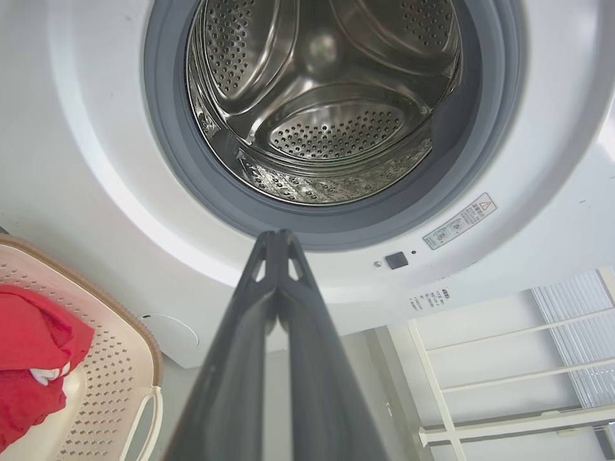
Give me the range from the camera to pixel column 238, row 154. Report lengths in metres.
In camera coordinates, pixel column 238, row 154 has a depth of 0.68m.
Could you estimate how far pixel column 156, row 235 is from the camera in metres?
The distance from the camera to pixel column 156, row 235 comes out to 0.39m.
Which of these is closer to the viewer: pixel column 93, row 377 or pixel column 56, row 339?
Of pixel column 93, row 377 and pixel column 56, row 339, the shallower in depth is pixel column 56, row 339.
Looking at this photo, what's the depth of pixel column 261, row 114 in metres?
In this image, the depth of pixel column 261, row 114 is roughly 0.69m.
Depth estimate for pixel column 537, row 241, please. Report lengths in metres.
The depth of pixel column 537, row 241 is 0.35m.
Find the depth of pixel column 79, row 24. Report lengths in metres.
Seen from the camera, pixel column 79, row 24 lies at a depth of 0.26m.
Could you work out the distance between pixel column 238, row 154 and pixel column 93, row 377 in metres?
The 3D distance between pixel column 238, row 154 and pixel column 93, row 377 comes to 0.48m.
